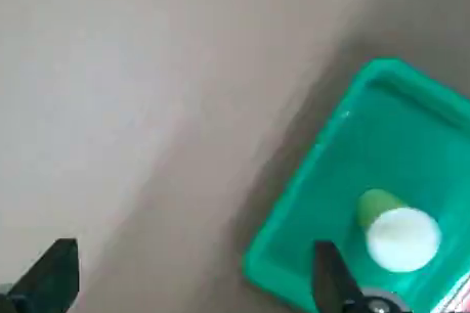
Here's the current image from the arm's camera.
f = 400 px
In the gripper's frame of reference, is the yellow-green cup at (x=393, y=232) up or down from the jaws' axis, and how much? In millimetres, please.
down: 93 mm
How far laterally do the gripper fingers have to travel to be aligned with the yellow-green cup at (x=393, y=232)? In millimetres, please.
right: 178 mm
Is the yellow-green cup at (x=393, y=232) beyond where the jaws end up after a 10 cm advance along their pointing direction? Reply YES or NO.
YES
